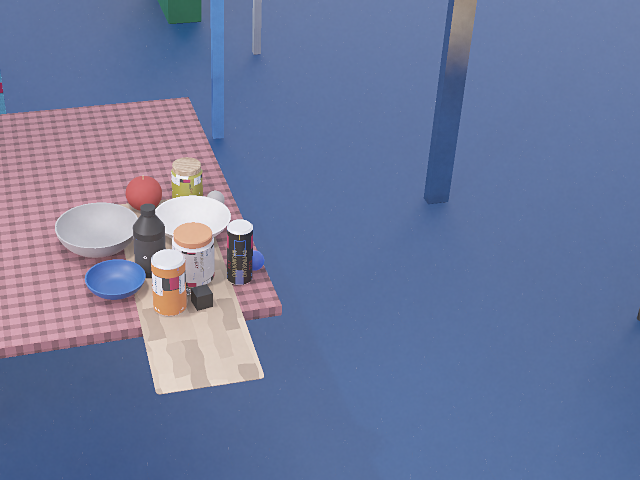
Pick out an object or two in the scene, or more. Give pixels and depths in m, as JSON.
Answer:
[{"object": "bottle", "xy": [148, 237], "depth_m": 2.079}, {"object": "jar", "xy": [195, 252], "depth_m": 2.063}]

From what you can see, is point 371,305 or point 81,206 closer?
point 81,206

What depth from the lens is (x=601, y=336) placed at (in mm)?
3055

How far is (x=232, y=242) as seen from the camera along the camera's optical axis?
6.799 feet

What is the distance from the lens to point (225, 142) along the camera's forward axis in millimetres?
3909

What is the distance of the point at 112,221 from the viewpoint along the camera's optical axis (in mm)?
2267

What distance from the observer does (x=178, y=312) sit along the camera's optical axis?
203.6cm

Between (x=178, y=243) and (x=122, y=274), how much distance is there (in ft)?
0.504

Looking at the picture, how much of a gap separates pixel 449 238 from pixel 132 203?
1.421 meters

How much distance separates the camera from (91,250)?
2126 millimetres

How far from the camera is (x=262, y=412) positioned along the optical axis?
271.9 cm

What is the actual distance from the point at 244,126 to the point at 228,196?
1641 millimetres

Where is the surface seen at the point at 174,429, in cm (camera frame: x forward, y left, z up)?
(265.2, 37.5, -48.8)

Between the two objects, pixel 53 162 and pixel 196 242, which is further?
pixel 53 162

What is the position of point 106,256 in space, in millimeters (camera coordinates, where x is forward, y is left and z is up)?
(2168, 450, -35)

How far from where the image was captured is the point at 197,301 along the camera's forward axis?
6.706ft

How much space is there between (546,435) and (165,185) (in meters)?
1.184

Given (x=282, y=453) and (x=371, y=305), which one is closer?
(x=282, y=453)
